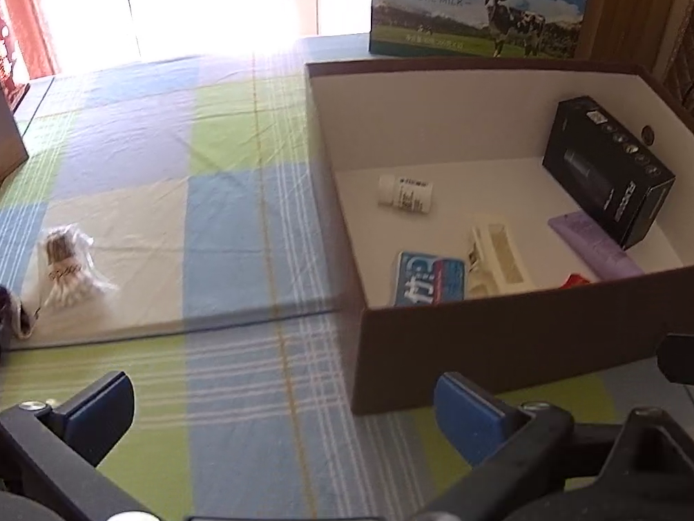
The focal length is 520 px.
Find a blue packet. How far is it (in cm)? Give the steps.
Pixel: (429, 278)
Endpoints: (395, 278), (464, 284)
Apparent size = √((464 − 395)² + (284 − 278)²) = 69 px
True size ≈ 4.9 cm
Depth = focal length × true size / apparent size = 520 × 4.9 / 69 = 36.9 cm
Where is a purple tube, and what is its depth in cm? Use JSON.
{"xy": [596, 246], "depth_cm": 37.4}
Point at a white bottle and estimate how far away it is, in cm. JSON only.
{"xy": [405, 193], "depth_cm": 41.6}
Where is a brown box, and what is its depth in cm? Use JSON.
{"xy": [502, 360], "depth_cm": 27.9}
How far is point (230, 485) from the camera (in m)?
0.29
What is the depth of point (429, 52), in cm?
60.8
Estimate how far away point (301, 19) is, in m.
1.64
